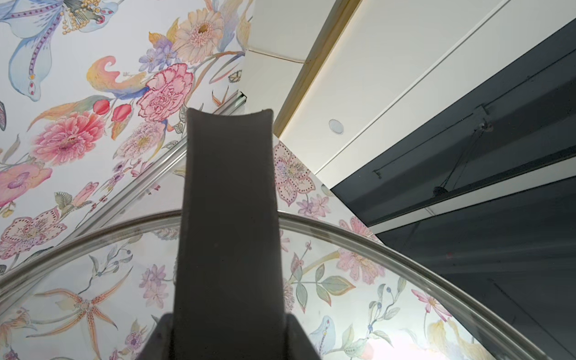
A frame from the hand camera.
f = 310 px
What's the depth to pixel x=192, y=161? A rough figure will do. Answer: Around 92 millimeters
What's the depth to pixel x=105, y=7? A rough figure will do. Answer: Around 342 millimeters
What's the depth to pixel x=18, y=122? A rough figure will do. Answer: Around 350 millimeters
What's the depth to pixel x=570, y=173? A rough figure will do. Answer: Around 1802 millimeters
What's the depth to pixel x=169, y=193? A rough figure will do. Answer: Around 816 millimeters
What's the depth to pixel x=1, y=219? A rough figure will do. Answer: Around 451 millimeters
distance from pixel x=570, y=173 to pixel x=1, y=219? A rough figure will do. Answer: Around 2288 millimeters
